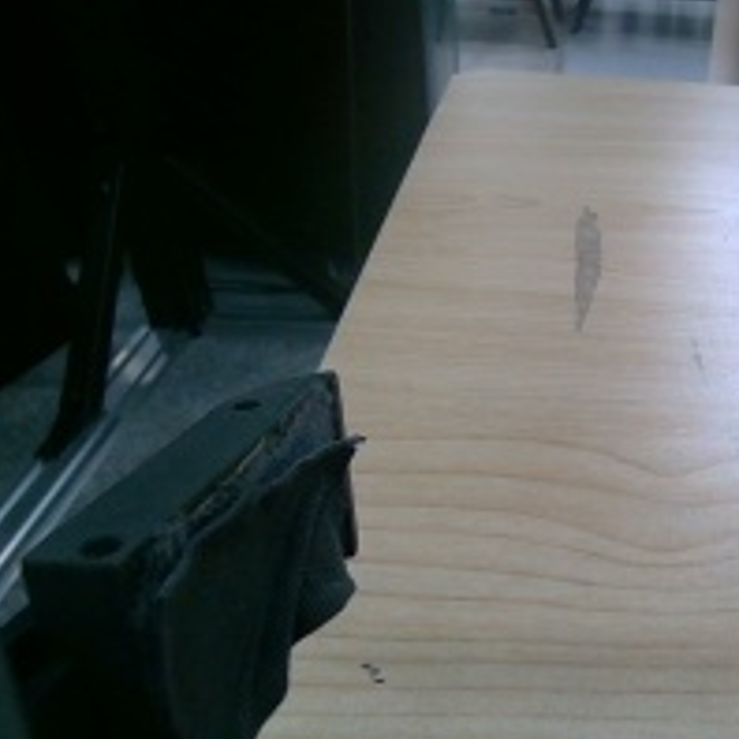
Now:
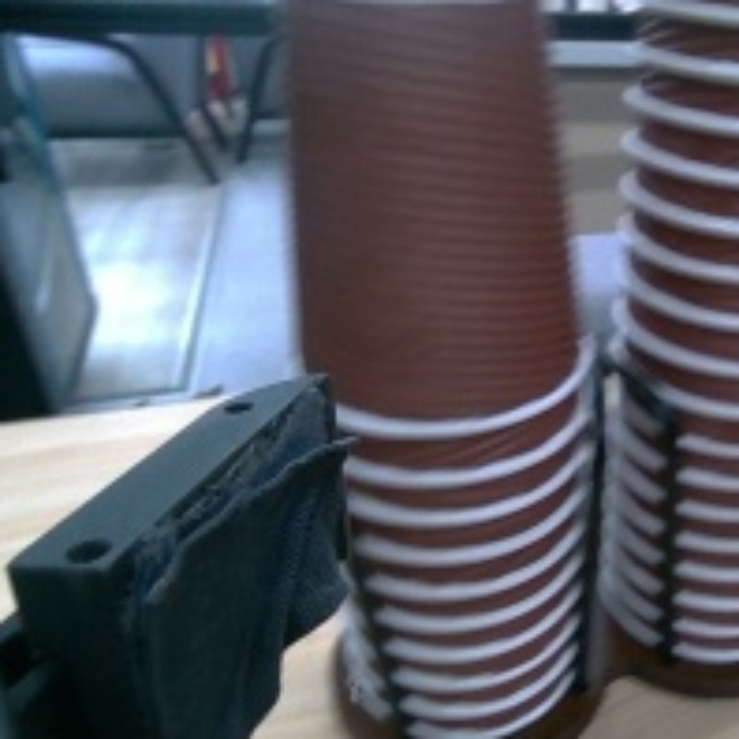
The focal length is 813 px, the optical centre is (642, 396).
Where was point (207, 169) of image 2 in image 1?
[548, 34]
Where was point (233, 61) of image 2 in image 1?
out of view
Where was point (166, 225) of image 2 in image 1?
[511, 78]
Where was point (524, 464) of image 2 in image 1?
out of view
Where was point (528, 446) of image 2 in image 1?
out of view
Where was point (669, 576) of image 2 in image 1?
out of view
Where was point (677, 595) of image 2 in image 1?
out of view
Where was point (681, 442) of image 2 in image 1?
out of view
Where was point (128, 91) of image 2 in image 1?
out of view
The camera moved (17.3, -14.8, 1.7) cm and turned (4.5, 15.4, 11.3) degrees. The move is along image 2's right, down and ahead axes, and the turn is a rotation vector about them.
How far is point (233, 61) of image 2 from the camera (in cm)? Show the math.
In image 1: out of view, so can't triangulate
Estimated depth ≈ 346.4 cm
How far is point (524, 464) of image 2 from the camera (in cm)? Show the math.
In image 1: out of view, so can't triangulate
Estimated depth ≈ 23.0 cm
